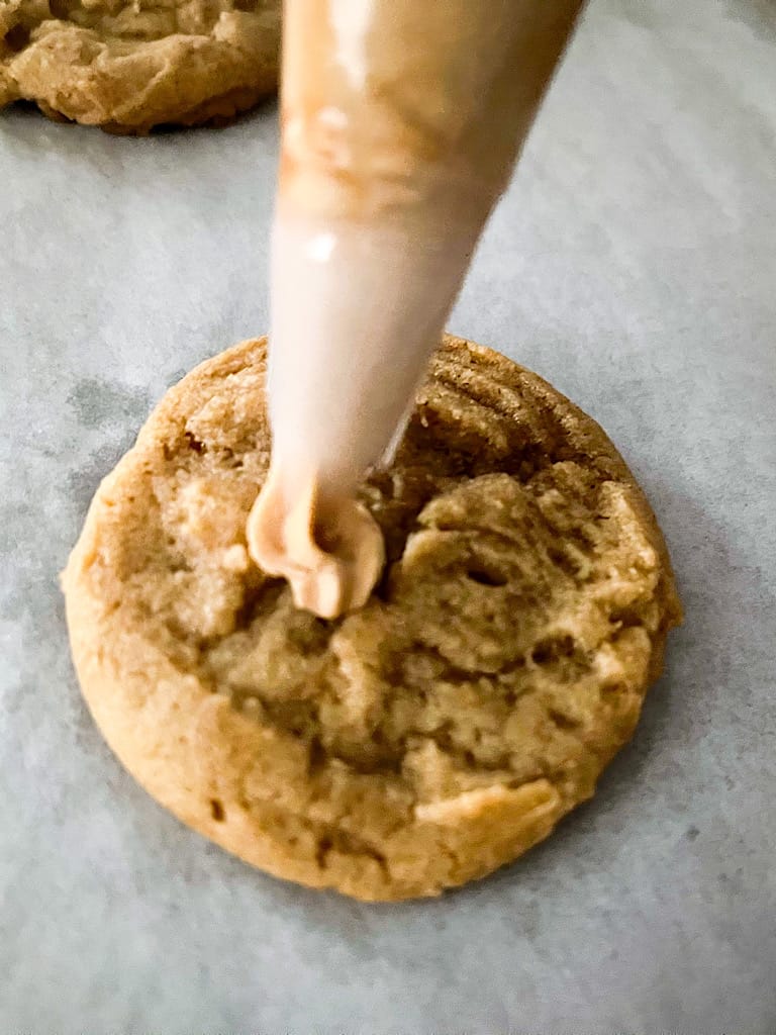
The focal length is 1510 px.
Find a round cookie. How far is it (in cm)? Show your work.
Position in the image: (398, 672)
Edge pixels: (76, 659), (676, 605)
Size in pixels = sqrt((676 - 76)**2 + (659 - 605)**2) = 602 px
True size ~ 8.3 cm
Depth = focal length * true size / size in pixels = 1510 * 8.3 / 602 = 20.8 cm
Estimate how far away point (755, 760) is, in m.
0.226
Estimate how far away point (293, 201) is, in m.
0.165
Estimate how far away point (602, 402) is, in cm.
27.3
